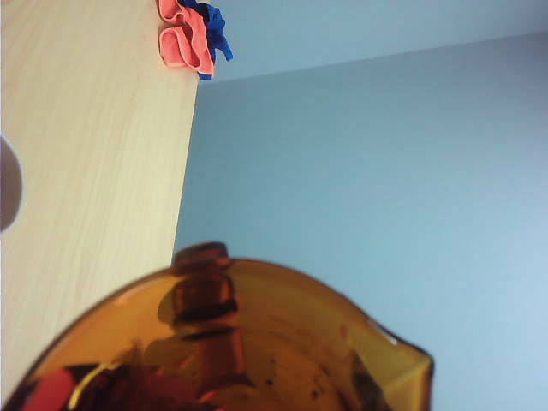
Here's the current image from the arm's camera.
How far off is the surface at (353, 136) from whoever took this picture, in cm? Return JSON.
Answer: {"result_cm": 202.6}
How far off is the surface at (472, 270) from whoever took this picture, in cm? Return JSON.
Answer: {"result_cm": 156.9}
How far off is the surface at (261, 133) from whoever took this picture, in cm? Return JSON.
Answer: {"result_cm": 217.0}
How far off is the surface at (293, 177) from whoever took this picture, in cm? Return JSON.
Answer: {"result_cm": 197.1}
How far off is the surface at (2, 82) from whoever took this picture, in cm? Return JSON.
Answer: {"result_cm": 34.5}
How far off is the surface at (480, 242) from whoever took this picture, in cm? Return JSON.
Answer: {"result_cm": 161.4}
